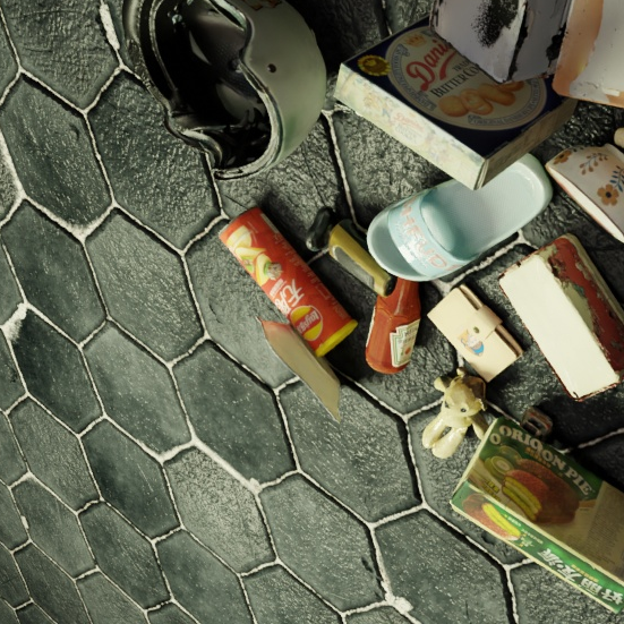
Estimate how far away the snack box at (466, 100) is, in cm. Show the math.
Edges: (375, 44), (532, 149)
True span across the line of sight: about 18.9 cm
Span in the image = sqrt((532 - 375)^2 + (149 - 44)^2) = 189 px
Focal length: about 1040 px
Distance = focal length * true span / span in the image = 1040 * 18.9 / 189 = 104.0 cm
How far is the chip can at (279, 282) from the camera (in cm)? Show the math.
Edges: (234, 219), (340, 343)
True span across the line of sight: about 22.1 cm
Span in the image = sqrt((340 - 234)^2 + (343 - 219)^2) = 163 px
Distance = focal length * true span / span in the image = 1040 * 22.1 / 163 = 141.0 cm
